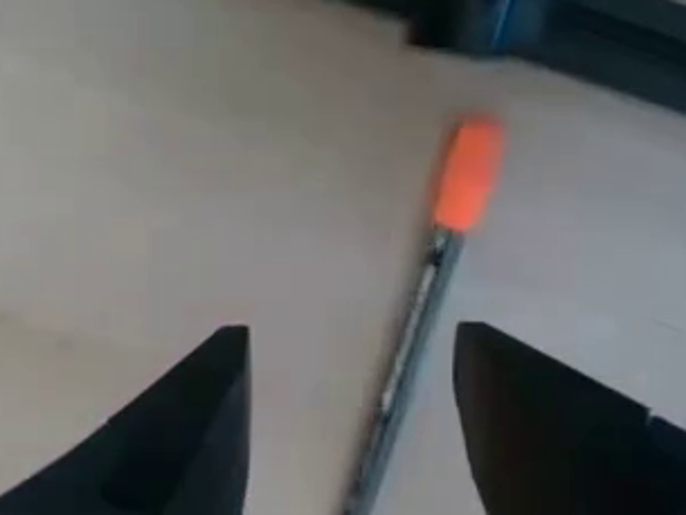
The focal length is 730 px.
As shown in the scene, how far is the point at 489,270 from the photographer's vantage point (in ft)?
0.60

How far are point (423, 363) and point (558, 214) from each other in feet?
0.16

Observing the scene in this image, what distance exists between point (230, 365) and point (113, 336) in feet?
0.35

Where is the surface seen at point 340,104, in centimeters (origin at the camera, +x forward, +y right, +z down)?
(16.5, -0.1, -3.5)

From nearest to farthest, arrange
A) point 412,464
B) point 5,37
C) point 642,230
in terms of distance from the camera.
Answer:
1. point 5,37
2. point 642,230
3. point 412,464

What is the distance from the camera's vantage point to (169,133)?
0.17 m

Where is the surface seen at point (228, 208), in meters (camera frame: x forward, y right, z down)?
(0.173, -0.028, -0.012)

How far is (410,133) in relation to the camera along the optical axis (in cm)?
16.8

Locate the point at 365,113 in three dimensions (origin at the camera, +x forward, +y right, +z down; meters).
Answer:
(0.166, 0.005, -0.033)

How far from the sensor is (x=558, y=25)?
0.14 meters

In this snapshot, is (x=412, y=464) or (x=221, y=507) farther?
(x=412, y=464)

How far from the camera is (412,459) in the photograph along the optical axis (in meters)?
0.20

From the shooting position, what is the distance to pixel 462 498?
0.680 feet

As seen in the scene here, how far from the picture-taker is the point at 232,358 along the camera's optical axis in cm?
8.9

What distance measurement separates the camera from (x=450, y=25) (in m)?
0.14

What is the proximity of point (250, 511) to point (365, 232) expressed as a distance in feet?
0.29

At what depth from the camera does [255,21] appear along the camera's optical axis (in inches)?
6.19

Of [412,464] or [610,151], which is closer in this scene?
[610,151]

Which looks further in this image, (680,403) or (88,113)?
(680,403)

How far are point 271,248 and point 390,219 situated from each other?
0.03m

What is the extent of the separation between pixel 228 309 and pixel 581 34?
101 mm

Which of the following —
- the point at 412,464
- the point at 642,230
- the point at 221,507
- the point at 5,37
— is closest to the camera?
the point at 221,507

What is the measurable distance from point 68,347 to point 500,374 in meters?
0.13
